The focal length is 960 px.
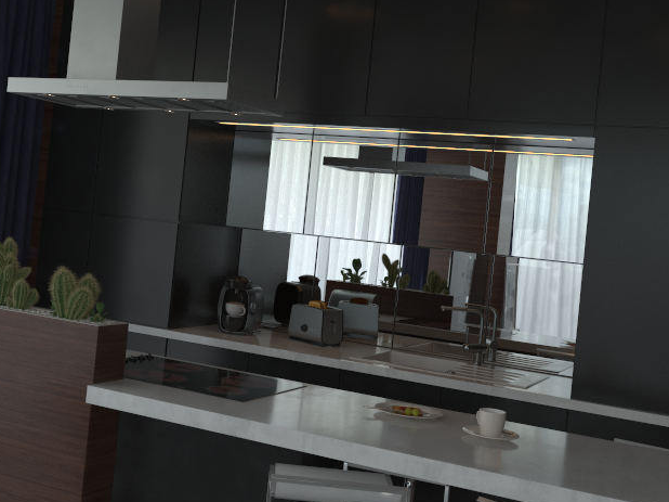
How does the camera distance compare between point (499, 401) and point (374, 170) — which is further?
point (374, 170)

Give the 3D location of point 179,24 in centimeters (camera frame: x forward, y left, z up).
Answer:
(498, 82, 120)

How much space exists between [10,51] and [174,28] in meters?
0.91

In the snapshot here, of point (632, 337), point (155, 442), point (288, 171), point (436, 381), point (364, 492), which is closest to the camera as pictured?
point (364, 492)

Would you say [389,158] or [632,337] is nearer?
[632,337]

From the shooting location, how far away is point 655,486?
2763mm

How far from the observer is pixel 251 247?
555 centimetres

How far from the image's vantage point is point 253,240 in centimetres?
555

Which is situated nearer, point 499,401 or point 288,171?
point 499,401

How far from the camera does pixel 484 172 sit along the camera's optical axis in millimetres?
4798

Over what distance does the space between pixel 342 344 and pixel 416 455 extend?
2366 millimetres

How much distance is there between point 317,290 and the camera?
5.38 meters

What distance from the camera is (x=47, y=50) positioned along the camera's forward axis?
5317mm

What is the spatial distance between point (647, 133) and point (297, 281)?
7.08ft

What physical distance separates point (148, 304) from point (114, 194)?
63 centimetres

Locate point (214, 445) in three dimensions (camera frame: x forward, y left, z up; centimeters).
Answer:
(330, 41, -67)

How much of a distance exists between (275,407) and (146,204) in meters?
2.10

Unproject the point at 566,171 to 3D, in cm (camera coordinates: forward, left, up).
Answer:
(464, -110, 38)

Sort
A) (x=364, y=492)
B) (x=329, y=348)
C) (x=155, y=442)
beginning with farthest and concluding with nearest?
(x=329, y=348) → (x=155, y=442) → (x=364, y=492)

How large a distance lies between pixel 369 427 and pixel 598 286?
147 centimetres

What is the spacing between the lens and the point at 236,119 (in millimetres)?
4834

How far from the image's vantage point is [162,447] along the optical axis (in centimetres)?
339

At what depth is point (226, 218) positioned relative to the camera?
213 inches
